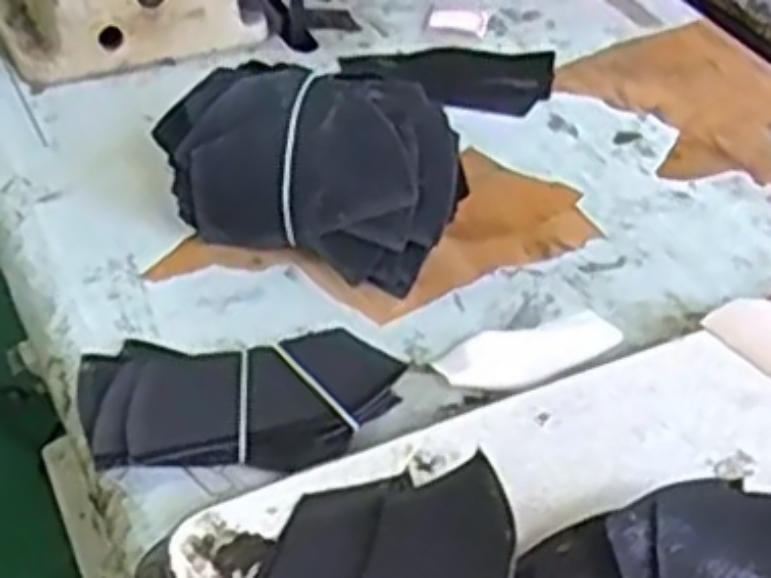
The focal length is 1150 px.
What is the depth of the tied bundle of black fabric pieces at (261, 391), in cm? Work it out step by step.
Edges: (77, 417), (397, 397)
True size ≈ 14.6 cm
Size in pixels = sqrt((397 - 77)^2 + (417 - 397)^2) = 321 px
Distance from the camera = focal length * true size / size in pixels = 1150 * 14.6 / 321 = 52.3 cm
